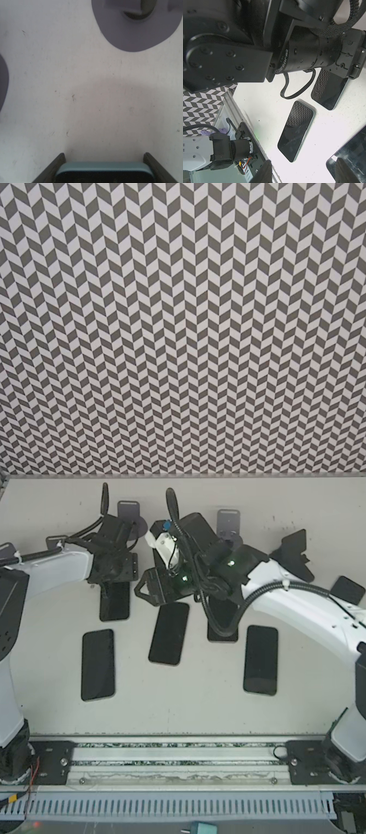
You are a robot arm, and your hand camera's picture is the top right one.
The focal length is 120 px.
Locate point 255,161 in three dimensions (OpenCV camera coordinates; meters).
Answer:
(-0.060, 0.219, 0.396)

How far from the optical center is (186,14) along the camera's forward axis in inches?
3.15

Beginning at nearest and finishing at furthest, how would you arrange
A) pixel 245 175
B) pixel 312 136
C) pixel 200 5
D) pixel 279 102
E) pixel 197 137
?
pixel 200 5, pixel 312 136, pixel 197 137, pixel 279 102, pixel 245 175

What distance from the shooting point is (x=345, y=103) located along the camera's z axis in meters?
0.229

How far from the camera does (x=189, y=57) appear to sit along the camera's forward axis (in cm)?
9.1

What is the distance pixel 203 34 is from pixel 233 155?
0.359m

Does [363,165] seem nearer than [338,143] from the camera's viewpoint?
Yes

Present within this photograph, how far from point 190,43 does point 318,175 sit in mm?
299

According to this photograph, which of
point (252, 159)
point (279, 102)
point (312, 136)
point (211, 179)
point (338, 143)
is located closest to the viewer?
point (338, 143)

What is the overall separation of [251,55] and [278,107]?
286mm

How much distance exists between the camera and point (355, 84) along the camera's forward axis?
221mm

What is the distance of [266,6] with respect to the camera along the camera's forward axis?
0.298ft

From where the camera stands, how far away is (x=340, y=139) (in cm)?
22.2

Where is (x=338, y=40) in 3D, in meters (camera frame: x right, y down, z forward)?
(0.095, -0.070, 0.161)

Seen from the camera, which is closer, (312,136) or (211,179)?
(312,136)

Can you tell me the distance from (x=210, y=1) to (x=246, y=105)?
441 millimetres

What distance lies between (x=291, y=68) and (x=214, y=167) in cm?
33.9

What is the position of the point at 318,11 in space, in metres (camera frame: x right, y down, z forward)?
(0.037, -0.062, 0.095)

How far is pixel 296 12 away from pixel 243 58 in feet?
0.179

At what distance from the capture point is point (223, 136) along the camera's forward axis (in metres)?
0.360

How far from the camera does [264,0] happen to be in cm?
9.1

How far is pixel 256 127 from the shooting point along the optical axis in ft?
1.430

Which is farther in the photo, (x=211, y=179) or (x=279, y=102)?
(x=211, y=179)
